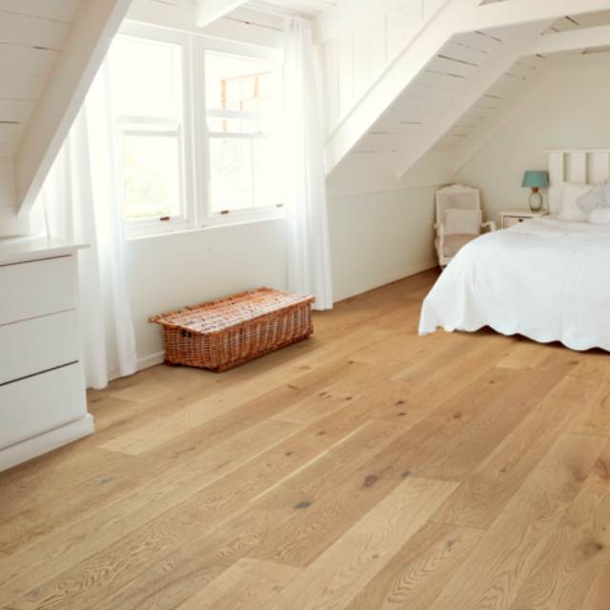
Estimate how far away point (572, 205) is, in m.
6.082
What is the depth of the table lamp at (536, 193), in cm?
650.4
